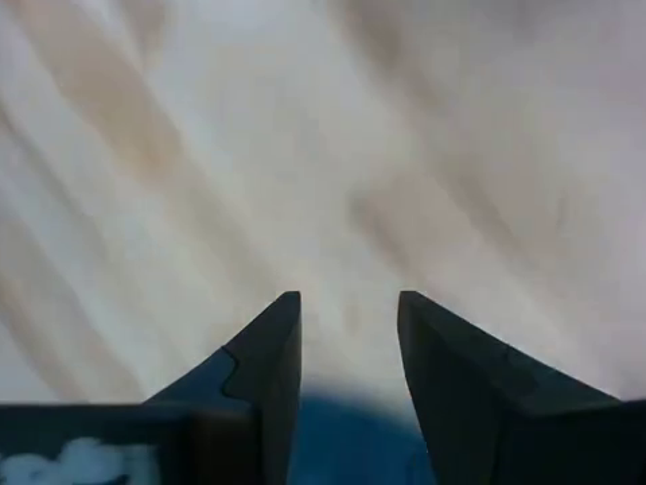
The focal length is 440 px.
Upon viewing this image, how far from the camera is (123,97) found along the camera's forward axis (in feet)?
0.780

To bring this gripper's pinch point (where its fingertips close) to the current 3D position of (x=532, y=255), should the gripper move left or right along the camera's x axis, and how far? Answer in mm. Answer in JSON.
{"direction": "right", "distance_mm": 76}

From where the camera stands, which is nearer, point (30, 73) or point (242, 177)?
point (242, 177)

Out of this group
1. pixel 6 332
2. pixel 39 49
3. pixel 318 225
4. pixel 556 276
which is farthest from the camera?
pixel 6 332

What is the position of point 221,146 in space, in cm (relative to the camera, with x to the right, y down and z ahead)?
(-5.1, -4.9, 22.1)

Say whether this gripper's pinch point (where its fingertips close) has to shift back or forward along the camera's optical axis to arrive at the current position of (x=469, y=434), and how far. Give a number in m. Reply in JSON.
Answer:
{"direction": "back", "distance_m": 0.039}

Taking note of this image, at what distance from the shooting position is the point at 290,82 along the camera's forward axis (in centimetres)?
20.3

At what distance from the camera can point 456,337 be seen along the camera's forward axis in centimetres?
7.9

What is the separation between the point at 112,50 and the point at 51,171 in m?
0.087

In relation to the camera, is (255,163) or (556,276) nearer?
(556,276)

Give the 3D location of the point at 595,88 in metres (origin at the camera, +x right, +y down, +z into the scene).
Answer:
(0.100, -0.057, 0.162)

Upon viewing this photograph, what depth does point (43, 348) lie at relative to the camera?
0.981 feet

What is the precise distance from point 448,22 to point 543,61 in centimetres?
3.9

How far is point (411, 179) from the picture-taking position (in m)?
0.191

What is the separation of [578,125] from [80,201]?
0.862 ft

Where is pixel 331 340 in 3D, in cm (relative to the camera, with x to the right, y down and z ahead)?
(0.4, 4.9, 21.9)

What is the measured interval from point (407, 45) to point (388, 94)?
0.021 meters

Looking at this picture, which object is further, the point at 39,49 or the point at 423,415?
the point at 39,49

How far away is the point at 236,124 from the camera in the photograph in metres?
0.216

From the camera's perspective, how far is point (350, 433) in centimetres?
21.0

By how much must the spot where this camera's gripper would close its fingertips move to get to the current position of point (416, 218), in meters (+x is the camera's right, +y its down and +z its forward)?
(0.032, -0.029, 0.084)

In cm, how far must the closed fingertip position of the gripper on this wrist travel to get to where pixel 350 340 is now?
11.0

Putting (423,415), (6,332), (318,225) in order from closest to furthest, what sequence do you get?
(423,415) < (318,225) < (6,332)

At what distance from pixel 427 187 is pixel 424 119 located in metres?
0.029

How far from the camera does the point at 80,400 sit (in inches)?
11.67

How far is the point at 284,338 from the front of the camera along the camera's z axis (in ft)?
0.254

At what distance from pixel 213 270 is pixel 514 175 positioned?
155mm
